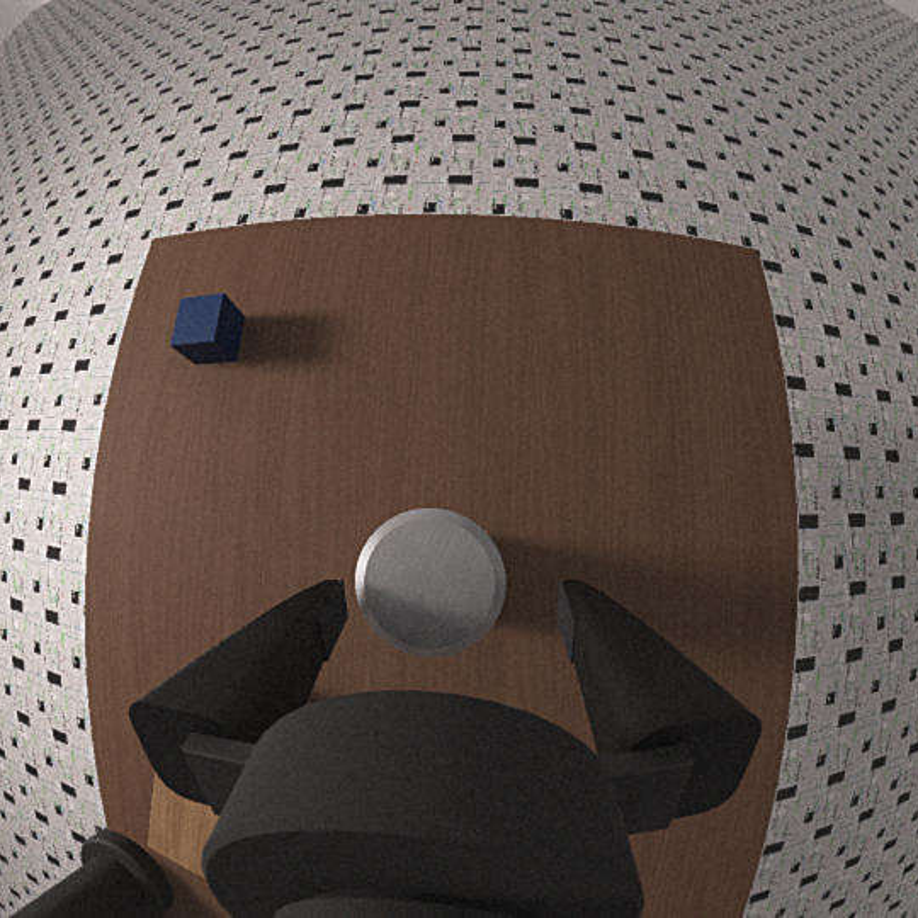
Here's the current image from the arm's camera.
(1) What's the depth to the can? Use centimeters. Reply in plain English.
Solution: 16.3 centimeters from the camera.
(2) Move the end effector until it points at the cube seen at x=208, y=328 — how far in each direction, sideways and vertical? Use centimeters. Reply in plain English.
Solution: That's 16.9 centimeters left and 10.4 centimeters up.
(3) What left/right and up/down correction puts the can dead ahead of the jaws? Use centimeters. Reply in plain English.
Solution: Needs 0.7 centimeters left and 0.6 centimeters up to point at the can.
(4) Left or right: where is pixel x=379, y=396 relative to the jaws? Reply in plain English.
Solution: Going by the photo, left.
(5) Is pixel x=687, y=398 higher or lower than the gripper's aim point in the wrist camera, and by what distance? Use centimeters. Reply in plain English.
Solution: Roughly 5.4 centimeters up.
(6) Fingertips: closer than 6 centimeters to pixel x=556, y=589?
Solution: no
(7) Pixel x=687, y=398: how far in front of the fingers, along the direction the hand points? Use centimeters. Reply in plain English.
Solution: Approximately 17.2 centimeters.
(8) left or right of the gripper, pixel x=687, y=398? Reply in plain English.
Solution: Right, that's it.
